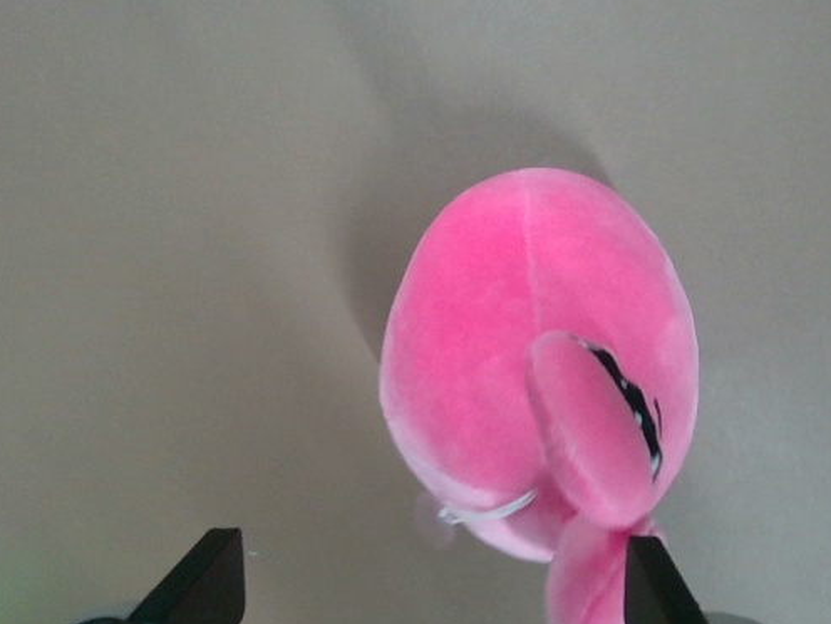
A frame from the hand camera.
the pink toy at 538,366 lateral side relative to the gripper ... right
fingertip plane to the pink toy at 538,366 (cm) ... 3.8
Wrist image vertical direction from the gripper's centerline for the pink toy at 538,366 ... up
